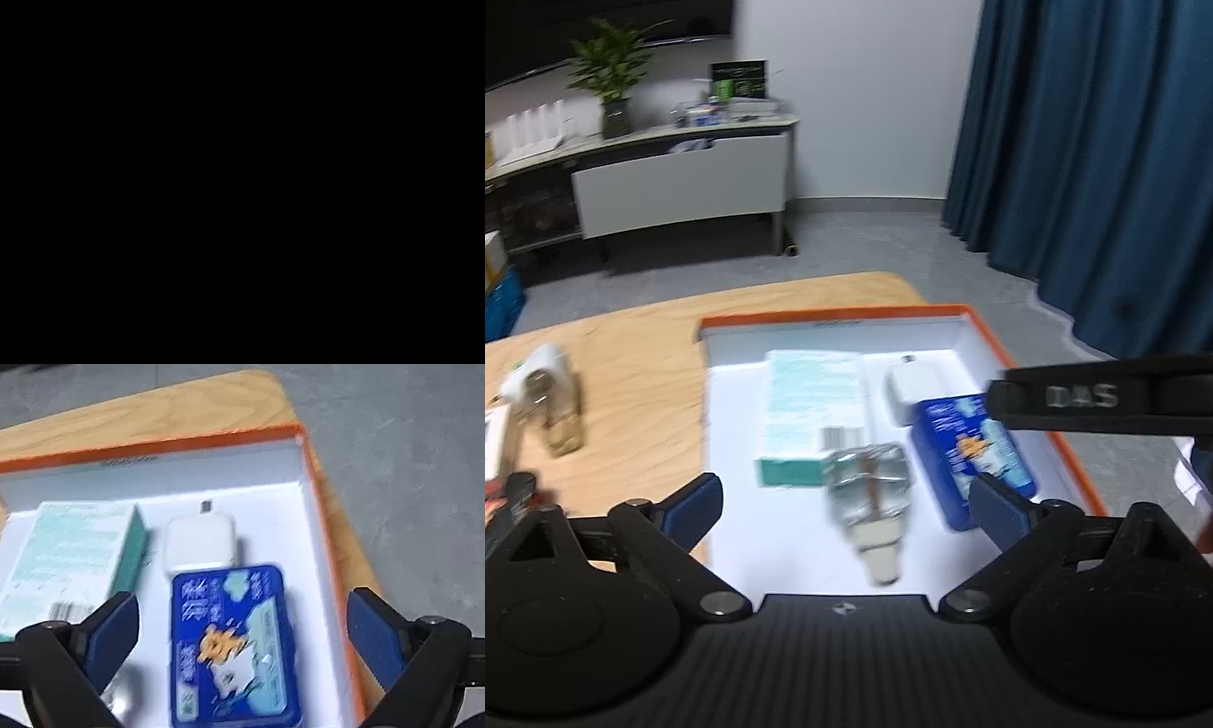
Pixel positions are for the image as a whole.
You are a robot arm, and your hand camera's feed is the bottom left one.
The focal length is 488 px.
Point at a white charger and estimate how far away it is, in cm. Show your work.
Pixel: (200, 544)
Endpoints: (163, 546), (234, 530)
Size in pixels = sqrt((234 - 163)^2 + (546 - 530)^2) = 73 px
Physical size: about 4.2 cm
Depth = focal length * physical size / size in pixels = 488 * 4.2 / 73 = 28.1 cm
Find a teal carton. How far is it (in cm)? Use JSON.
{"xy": [73, 566], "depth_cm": 26.3}
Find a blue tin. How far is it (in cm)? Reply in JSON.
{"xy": [232, 644], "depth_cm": 21.9}
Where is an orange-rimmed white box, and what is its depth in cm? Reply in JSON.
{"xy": [320, 508], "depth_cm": 26.1}
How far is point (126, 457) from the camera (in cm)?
31.6
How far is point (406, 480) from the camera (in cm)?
86.3
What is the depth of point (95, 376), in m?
1.25
